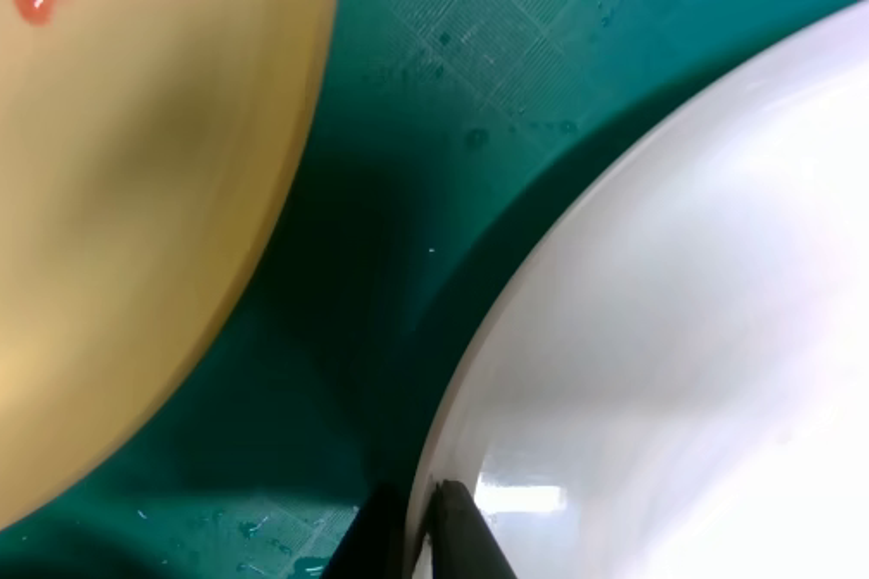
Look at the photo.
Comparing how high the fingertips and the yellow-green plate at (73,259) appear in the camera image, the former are lower.
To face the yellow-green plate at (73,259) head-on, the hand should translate 5 centimeters to the left and 4 centimeters up.
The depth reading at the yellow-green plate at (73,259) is 8 centimeters.
